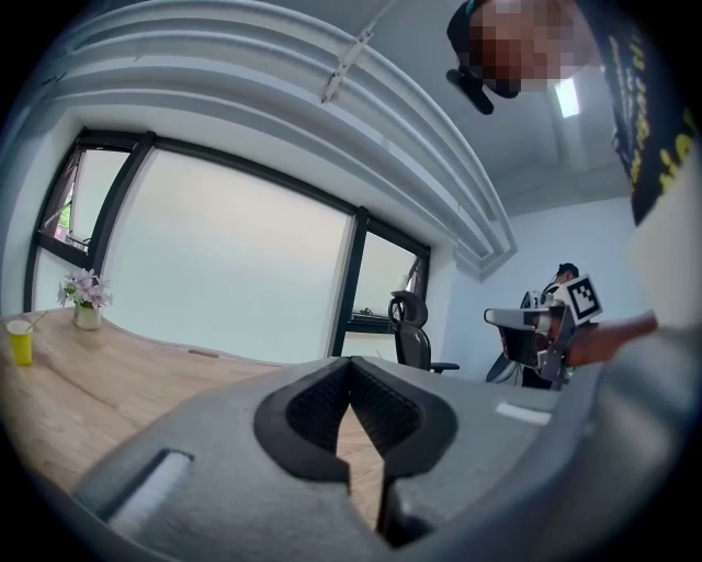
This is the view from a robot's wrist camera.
Q: Which is farther out, point column 221, row 179 or point column 459, row 323? Format: JSON
A: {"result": "point column 459, row 323"}
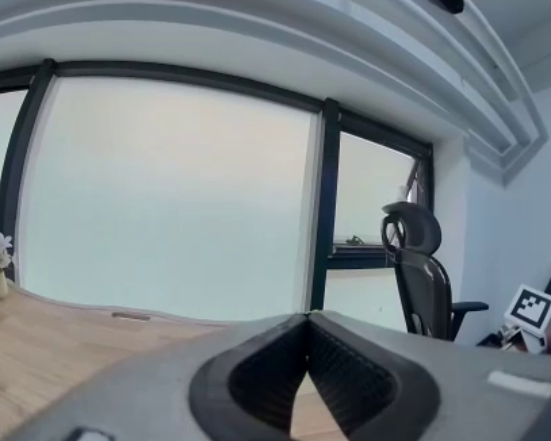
Q: Which is farther out, point column 293, row 284 or point column 428, row 168? Format: JSON
A: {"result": "point column 428, row 168"}
